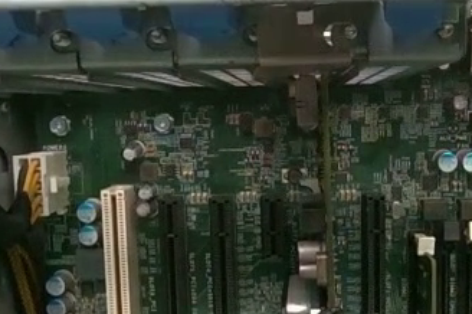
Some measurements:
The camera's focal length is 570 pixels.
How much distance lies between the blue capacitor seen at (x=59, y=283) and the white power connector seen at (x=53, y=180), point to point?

approximately 45 mm

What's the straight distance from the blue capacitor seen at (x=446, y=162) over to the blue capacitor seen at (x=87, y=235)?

approximately 146 mm

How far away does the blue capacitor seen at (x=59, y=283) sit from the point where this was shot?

approximately 227 mm

